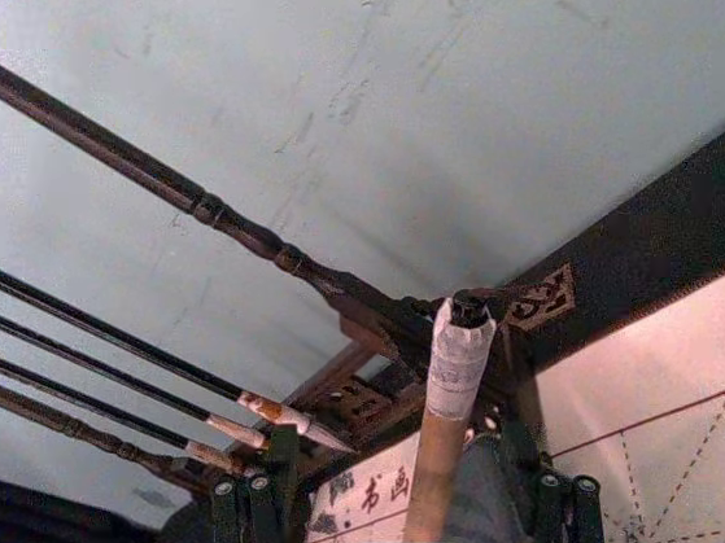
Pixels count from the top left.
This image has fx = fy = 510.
**Question:** The spot at pixel 106,227 is how far from the camera (centimetres)?
**Answer:** 39.8 cm

**Question:** How far apart are the spot at pixel 546,377 and the spot at pixel 723,211 in real space, point to point (centimetres)?
**Answer:** 12.2 cm

**Question:** What distance is the spot at pixel 546,377 from the camera at (centimetres)?
**Answer:** 28.3 cm

